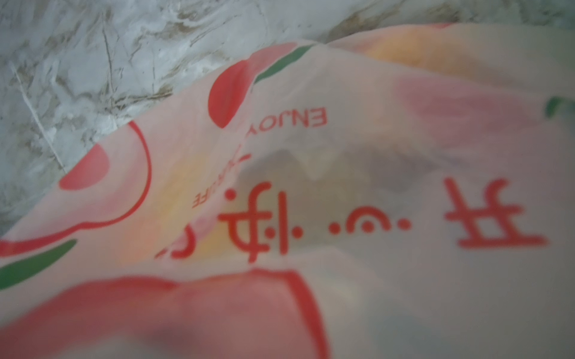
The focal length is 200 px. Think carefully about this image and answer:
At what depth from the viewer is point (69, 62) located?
0.802ft

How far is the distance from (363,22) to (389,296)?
0.575 ft

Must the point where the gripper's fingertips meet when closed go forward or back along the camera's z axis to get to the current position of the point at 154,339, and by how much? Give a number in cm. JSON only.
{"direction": "back", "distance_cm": 4.1}

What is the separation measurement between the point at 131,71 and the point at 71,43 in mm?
106

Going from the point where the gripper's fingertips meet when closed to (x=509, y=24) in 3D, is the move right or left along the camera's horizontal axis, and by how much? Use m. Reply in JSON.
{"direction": "right", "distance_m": 0.147}

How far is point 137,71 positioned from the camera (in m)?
0.215

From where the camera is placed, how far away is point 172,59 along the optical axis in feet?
0.663

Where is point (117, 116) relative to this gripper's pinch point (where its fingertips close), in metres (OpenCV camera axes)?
(-0.181, -0.113, 0.128)

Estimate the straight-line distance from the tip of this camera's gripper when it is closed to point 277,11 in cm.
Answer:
19.9

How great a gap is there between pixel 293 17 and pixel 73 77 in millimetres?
271

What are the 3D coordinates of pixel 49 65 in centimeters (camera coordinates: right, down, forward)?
(-29.5, -13.2, 25.4)

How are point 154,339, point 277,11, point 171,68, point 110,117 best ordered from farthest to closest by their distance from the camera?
point 110,117, point 171,68, point 277,11, point 154,339

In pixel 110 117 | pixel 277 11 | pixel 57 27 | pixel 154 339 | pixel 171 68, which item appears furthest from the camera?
pixel 57 27

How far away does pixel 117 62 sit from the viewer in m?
0.223

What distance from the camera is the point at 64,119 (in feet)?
0.807

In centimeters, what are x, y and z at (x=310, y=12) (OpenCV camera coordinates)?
(2.3, -12.6, 16.4)

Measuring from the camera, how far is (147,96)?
0.211 metres

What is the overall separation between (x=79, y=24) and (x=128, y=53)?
3.53 inches

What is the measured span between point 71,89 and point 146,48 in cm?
12.0

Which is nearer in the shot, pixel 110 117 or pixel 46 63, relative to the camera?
pixel 110 117

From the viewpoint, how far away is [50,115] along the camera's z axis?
0.831 feet

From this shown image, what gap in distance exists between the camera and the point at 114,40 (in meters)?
0.224

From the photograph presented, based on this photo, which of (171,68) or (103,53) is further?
(103,53)

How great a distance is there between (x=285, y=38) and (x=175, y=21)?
0.120m

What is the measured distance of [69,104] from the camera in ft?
0.800

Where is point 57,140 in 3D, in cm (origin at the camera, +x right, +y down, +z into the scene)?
(-28.0, -4.3, 25.0)
